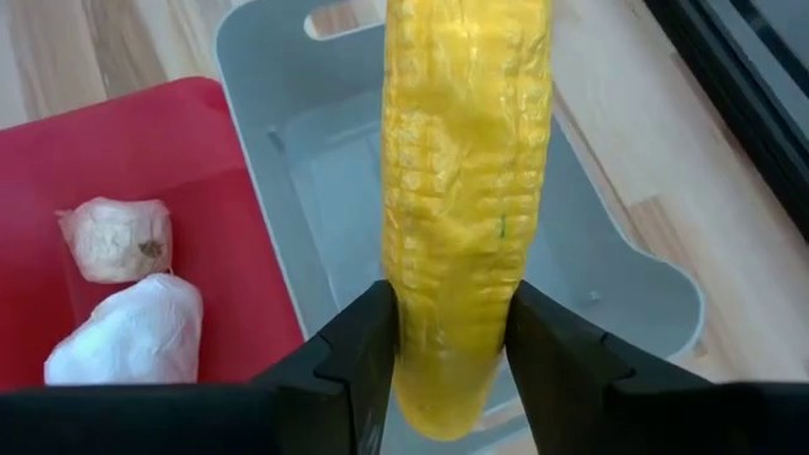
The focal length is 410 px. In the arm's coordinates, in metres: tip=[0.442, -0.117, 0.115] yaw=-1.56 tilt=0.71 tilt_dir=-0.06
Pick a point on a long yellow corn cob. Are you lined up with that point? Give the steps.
Long yellow corn cob: at (467, 177)
Spot straight below the gripper: (449, 300)
Offset right in the image ~ -0.001 m
Offset up in the image ~ 0.019 m
Image right, in the arm's axes = (cos(yaw), sin(yaw)) = (cos(-1.56), sin(-1.56)) = (0.011, -1.000)
Image up, in the arm's axes = (-sin(yaw), cos(yaw)) = (1.000, 0.011)
Move = offset right * image right + offset up * image up = -0.001 * (0.011, -1.000) + 0.019 * (1.000, 0.011) = (0.019, 0.001) m
Target = tip + move = (0.442, -0.117) + (0.019, 0.001) = (0.461, -0.116) m
Length of the move = sqrt(0.019**2 + 0.001**2) = 0.019 m
Lined up (within 0.02 m)? 0.019 < 0.02, so yes
